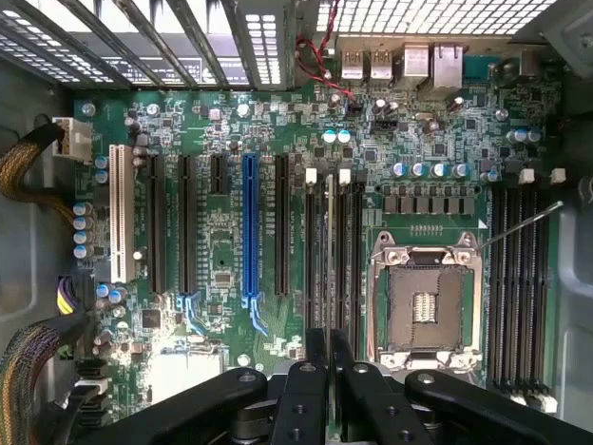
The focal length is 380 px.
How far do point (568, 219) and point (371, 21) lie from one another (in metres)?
0.18

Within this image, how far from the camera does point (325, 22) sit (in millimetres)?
196

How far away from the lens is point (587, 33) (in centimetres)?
17.5

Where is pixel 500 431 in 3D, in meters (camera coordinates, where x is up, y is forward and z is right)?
(-0.046, 0.081, 0.045)

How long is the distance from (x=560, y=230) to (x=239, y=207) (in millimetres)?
216

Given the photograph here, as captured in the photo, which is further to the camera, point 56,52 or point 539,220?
point 539,220

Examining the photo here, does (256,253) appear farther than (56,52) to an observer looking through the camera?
Yes

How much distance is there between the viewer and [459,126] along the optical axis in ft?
0.81

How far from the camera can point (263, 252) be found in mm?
248

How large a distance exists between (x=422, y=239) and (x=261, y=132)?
0.13 m

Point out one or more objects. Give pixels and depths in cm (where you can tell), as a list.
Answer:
- ram (330,251)
- open processor socket (424,301): 24.8 cm

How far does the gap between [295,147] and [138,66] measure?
0.10 metres

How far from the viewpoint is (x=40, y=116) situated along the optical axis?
8.75 inches

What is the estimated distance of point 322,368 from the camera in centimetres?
11.0

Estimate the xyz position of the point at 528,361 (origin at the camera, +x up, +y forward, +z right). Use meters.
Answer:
(-0.095, 0.250, 0.158)

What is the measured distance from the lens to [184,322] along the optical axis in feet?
0.82

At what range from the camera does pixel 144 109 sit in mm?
243
